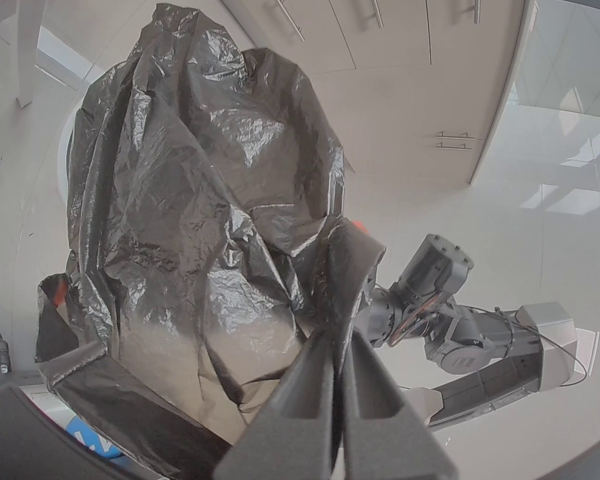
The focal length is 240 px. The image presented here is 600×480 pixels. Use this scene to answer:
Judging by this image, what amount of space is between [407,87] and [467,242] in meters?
0.810

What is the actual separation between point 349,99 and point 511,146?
1028 mm

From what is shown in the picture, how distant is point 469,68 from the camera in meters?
0.429

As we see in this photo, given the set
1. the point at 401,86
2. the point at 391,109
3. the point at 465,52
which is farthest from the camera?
the point at 391,109

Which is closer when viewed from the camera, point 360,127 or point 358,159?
point 360,127

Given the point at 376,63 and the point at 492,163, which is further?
the point at 492,163

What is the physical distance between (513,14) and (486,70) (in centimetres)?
18.5

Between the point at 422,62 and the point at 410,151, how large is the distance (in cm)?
51.3

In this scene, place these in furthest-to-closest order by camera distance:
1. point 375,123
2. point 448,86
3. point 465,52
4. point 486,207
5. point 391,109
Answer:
point 486,207 > point 375,123 > point 391,109 > point 448,86 > point 465,52

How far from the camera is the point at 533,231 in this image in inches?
32.96

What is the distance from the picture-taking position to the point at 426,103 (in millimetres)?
629

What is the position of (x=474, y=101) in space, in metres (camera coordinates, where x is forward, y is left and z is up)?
(0.531, -0.532, 0.415)

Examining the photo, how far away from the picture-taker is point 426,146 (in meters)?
0.866

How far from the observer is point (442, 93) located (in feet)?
1.836

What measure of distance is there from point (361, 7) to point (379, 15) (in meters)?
0.049

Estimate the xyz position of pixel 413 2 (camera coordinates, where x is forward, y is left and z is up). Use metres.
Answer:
(0.320, -0.232, 0.511)

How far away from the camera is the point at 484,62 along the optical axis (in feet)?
1.277

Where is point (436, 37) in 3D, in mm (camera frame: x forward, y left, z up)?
(385, -320, 483)

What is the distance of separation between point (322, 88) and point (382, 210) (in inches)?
29.49

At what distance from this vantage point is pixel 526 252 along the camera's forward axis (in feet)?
2.771

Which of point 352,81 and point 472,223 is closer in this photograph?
point 352,81

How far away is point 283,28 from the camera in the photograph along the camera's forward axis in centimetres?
50.3

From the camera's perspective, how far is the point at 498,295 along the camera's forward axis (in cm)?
88.3
